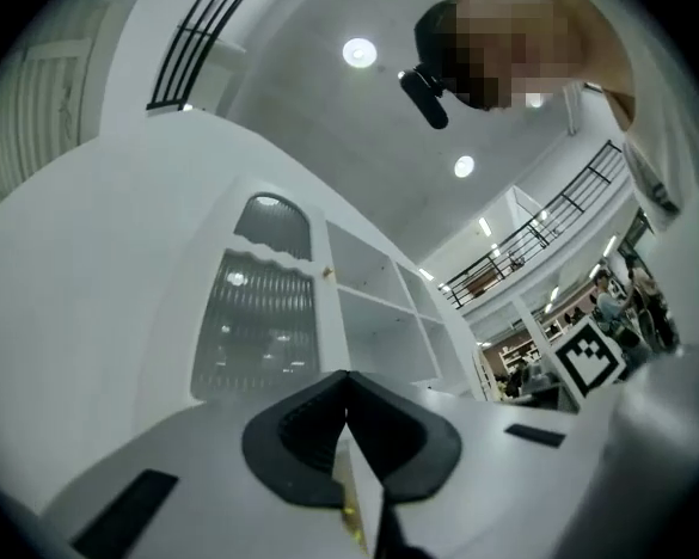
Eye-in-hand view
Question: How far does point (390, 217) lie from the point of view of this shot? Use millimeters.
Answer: 5474 millimeters

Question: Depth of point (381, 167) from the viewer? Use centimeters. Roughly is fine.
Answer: 433 centimeters

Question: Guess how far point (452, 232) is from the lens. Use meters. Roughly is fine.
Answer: 5.26 meters

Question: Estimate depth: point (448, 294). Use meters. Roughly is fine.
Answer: 4.93 meters

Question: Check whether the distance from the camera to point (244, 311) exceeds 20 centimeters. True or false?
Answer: true

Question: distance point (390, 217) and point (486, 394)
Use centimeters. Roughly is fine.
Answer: 512 centimeters

